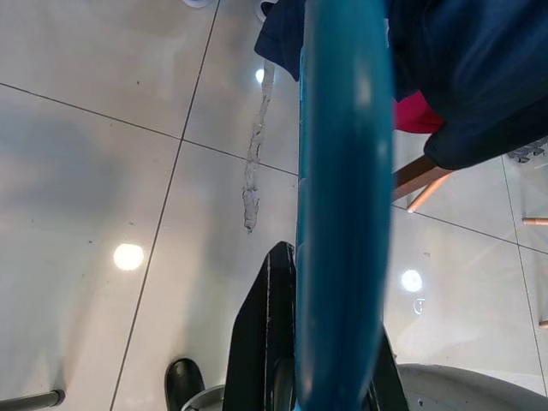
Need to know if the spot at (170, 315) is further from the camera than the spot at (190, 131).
no
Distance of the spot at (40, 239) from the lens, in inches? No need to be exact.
~25in
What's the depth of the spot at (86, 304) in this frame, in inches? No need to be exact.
~25in
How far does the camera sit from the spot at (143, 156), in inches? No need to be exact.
~30in
